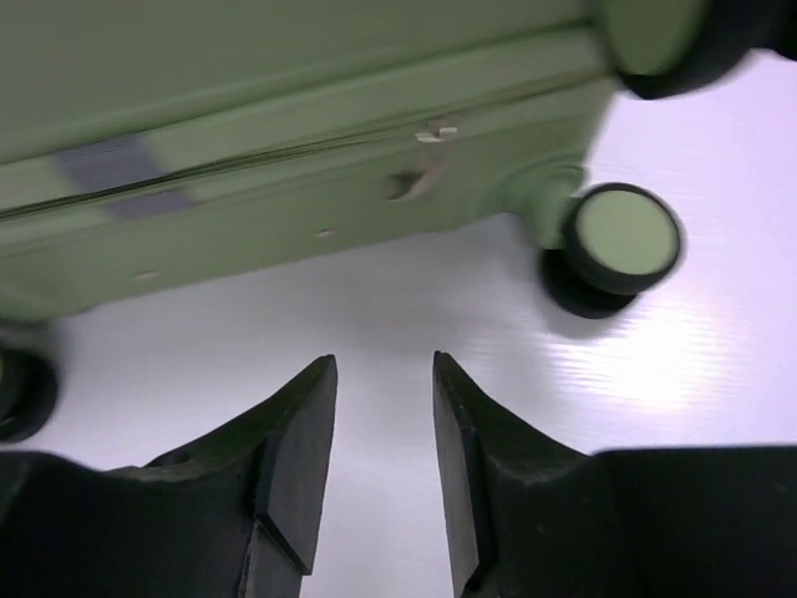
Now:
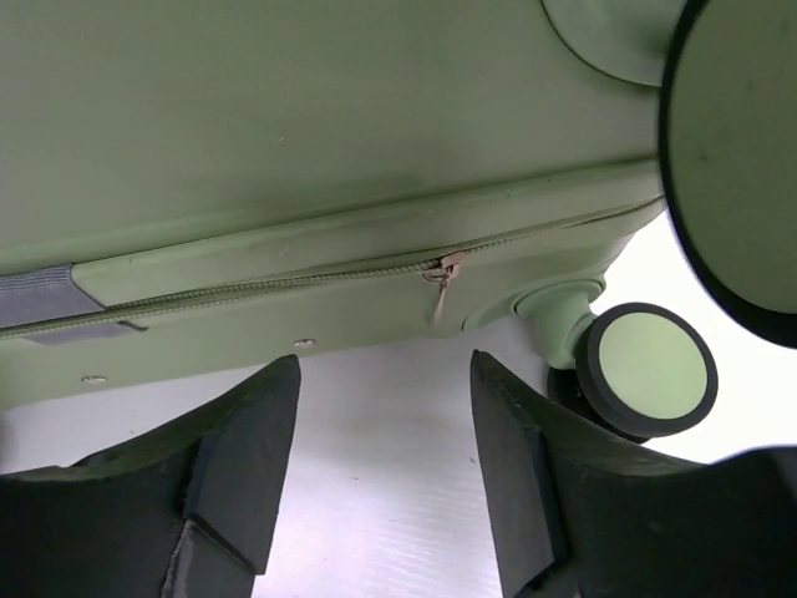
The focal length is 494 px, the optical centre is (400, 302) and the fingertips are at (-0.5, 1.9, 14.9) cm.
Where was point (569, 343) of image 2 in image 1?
[561, 224]
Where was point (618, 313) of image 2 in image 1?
[598, 192]
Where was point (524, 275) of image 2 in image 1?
[512, 154]
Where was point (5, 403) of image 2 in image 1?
[71, 305]
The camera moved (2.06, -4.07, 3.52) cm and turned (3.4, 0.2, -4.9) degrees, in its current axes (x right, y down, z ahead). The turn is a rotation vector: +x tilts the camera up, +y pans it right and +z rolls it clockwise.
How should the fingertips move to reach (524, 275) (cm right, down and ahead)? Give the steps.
Match in image 1: (512, 154)
Lens distortion: small
Corrected for the turn = (512, 154) rotated by (-3.4, -0.2, 4.9) degrees = (519, 195)
Disparity in y = 195 − 275 = -80 px
Pixels from centre = 195 − 302 = -107 px
Depth = (focal length × move down − pixels from centre × move ahead) ÷ disparity = (494 × (-4.07) − (-107) × 3.52) ÷ (-80) = (-2010.58 − (-376.64)) ÷ (-80) = -1633.94 ÷ (-80) = 20.4 cm
Right of the camera = (x − centre x) × depth ÷ focal length = (524 − 400) × 20.4 ÷ 494 = 5.1 cm
Down from the camera = (y − centre y) × depth ÷ focal length = (275 − 302) × 20.4 ÷ 494 = -1.1 cm
Offset = (right, down, depth) − fingertips = (5.1, -1.1, 20.4) − (-0.5, 1.9, 14.9) = (5.6, -3.0, 5.5) cm
Would the fingertips close on that exact spot? no
